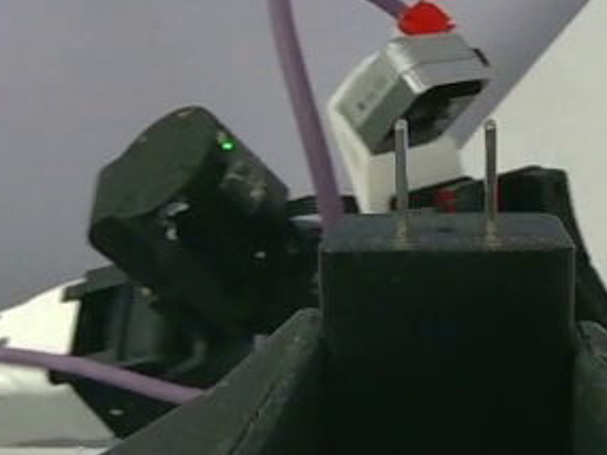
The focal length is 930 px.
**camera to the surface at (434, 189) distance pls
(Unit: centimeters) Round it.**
approximately 36 centimetres

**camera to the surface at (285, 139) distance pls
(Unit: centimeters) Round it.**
approximately 82 centimetres

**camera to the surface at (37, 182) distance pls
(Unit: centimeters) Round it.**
approximately 76 centimetres

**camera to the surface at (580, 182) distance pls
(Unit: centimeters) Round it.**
approximately 71 centimetres

